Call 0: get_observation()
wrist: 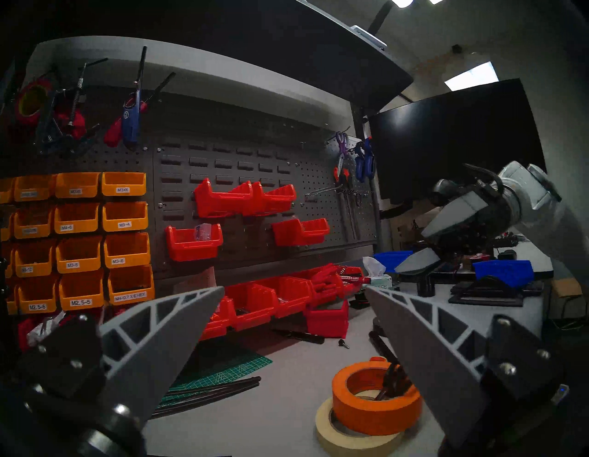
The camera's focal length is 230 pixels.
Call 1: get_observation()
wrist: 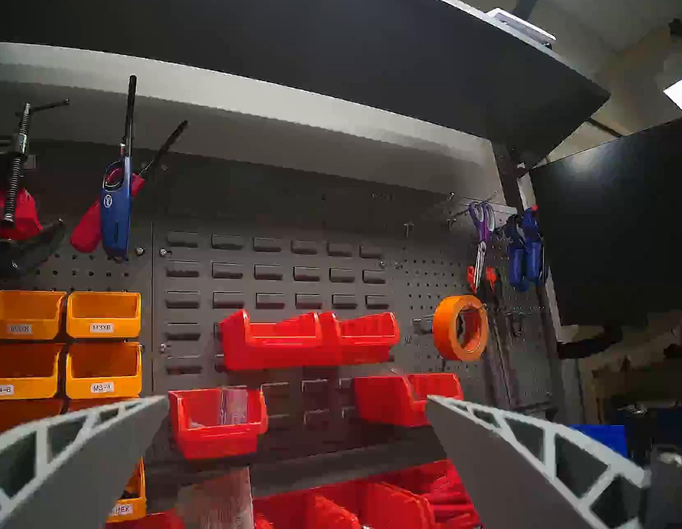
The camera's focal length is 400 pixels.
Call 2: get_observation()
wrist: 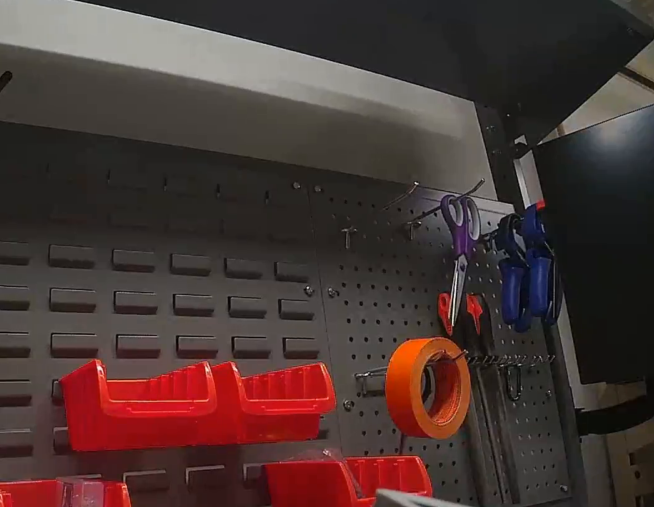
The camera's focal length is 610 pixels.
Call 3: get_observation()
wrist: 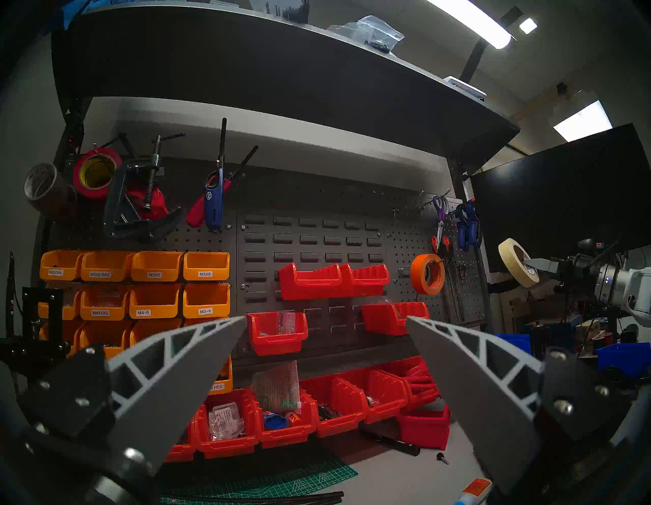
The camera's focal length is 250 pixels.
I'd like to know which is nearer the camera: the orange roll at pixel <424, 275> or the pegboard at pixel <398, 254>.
The orange roll

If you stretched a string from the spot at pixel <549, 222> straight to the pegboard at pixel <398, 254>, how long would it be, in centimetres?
48.1 cm

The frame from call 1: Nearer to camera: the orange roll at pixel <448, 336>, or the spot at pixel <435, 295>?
The orange roll at pixel <448, 336>

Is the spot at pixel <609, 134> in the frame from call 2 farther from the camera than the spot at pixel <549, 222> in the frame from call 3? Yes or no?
Yes

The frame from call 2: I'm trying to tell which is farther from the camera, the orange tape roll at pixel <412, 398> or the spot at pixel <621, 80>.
The spot at pixel <621, 80>

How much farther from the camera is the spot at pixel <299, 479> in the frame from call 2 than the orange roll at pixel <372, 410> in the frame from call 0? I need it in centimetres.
40.6 cm

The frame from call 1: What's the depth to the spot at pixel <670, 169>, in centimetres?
72.8 cm

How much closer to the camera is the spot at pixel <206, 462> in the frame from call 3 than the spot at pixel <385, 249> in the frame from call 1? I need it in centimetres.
38.1 cm

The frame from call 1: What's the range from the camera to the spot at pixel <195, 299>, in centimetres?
61.0 cm

